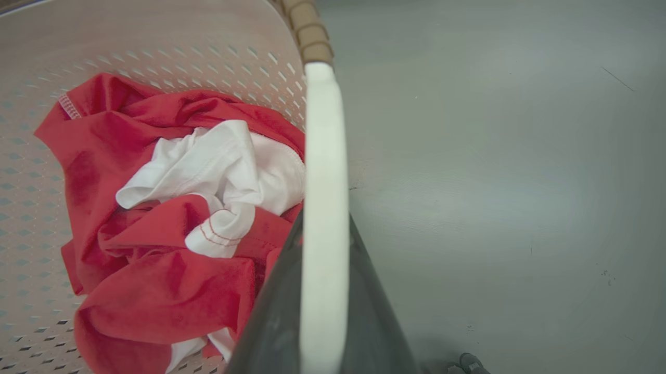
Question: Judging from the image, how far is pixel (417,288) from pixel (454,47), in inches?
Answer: approx. 13.1 in

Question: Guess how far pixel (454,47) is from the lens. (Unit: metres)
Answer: approx. 0.350 m

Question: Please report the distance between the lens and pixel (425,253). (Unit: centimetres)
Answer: approx. 33.5 cm

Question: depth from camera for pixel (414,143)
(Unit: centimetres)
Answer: approx. 35.2 cm

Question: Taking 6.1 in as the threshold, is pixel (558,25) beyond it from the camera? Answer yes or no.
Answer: yes

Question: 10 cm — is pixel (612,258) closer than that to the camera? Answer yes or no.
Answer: no

